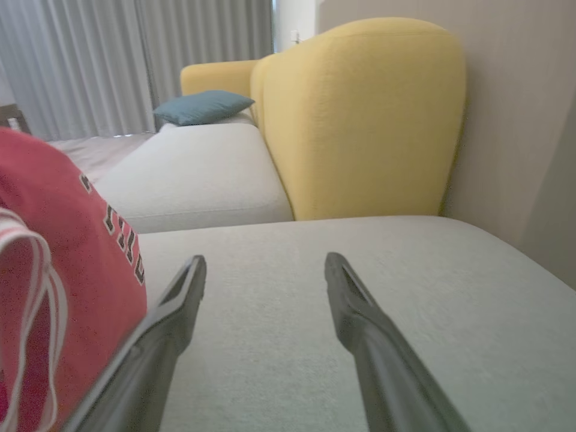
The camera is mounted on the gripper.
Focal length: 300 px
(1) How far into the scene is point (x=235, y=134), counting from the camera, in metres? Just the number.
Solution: 1.300
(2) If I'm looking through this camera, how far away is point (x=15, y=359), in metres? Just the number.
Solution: 0.121
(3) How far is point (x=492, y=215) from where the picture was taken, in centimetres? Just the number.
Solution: 56.5
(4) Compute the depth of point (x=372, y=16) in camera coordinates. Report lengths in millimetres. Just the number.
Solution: 975
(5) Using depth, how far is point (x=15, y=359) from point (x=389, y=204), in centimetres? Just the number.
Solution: 62.5
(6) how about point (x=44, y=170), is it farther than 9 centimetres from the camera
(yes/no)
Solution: Yes.
